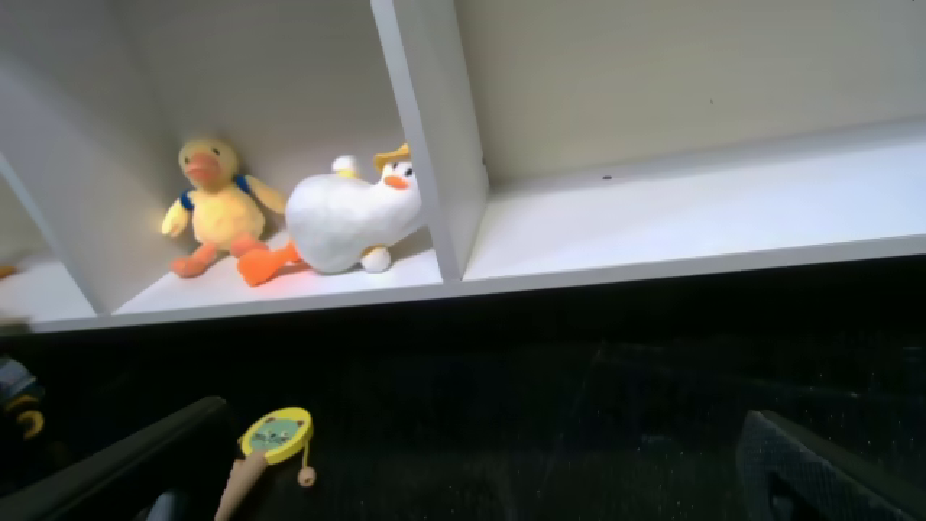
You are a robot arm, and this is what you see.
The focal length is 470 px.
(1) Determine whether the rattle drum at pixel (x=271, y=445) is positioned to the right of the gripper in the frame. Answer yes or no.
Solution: no
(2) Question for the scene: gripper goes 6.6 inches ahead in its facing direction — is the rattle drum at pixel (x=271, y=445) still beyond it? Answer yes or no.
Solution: no
